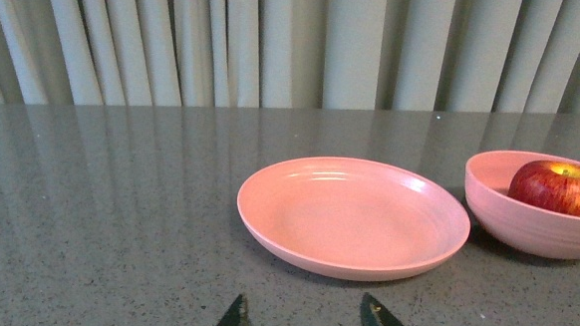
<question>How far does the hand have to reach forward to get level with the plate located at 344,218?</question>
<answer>24.4 cm</answer>
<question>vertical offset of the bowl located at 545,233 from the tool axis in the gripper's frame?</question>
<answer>9.0 cm down</answer>
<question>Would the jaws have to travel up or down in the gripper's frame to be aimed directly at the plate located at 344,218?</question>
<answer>down</answer>
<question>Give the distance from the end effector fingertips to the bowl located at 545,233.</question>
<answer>28.1 cm</answer>
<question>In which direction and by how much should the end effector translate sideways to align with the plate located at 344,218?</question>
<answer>7.0 cm right</answer>
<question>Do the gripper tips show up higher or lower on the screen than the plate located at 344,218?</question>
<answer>lower</answer>
